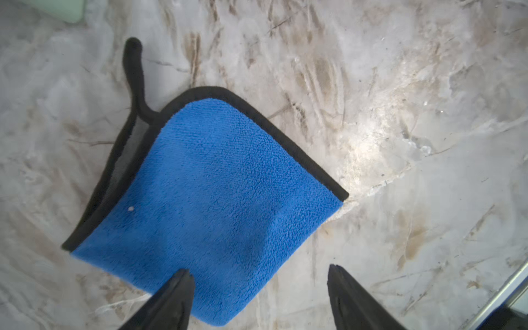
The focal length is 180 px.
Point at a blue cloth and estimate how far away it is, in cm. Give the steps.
Pixel: (226, 201)
Endpoints: (139, 170), (275, 272)
Apparent span = sqrt((275 - 139)**2 + (272 - 170)**2) = 170 px
Physical span ~ 13.2 cm
Depth = focal length * physical span / apparent span = 180 * 13.2 / 170 = 14.0 cm
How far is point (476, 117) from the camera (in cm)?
14.2
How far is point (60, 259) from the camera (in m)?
0.186
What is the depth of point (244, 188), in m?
0.144
